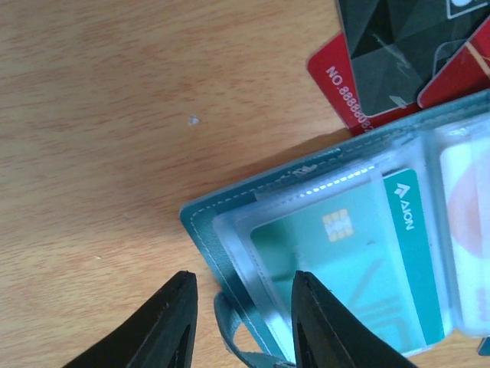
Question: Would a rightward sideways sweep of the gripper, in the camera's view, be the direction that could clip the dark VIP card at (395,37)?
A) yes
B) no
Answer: A

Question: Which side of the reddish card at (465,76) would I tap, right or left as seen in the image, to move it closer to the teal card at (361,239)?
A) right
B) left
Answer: A

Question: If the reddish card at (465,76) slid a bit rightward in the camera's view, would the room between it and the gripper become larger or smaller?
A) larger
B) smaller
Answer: A

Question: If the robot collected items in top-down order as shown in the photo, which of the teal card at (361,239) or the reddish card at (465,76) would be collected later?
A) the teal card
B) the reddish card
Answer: A

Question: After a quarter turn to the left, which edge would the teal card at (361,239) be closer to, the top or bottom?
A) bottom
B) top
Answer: B

